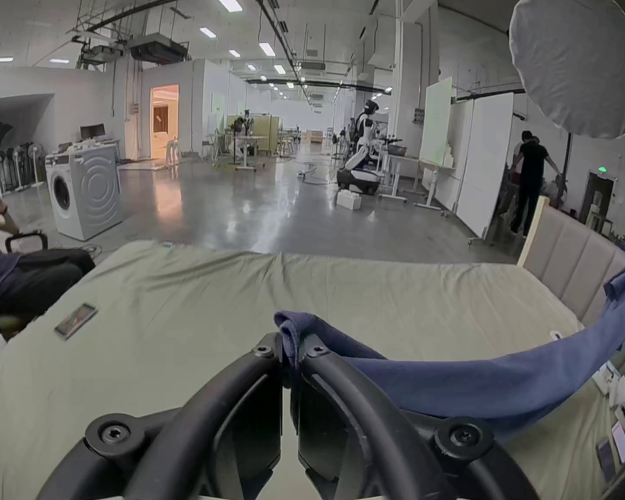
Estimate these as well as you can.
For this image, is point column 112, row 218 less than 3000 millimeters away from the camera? Yes
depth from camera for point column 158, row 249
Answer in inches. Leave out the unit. 34.1
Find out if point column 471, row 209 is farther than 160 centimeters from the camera Yes
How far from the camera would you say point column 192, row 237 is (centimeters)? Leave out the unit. 202.3
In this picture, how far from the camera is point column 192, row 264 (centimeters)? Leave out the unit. 80.6
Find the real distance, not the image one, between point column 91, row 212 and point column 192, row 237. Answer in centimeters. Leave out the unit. 104.1
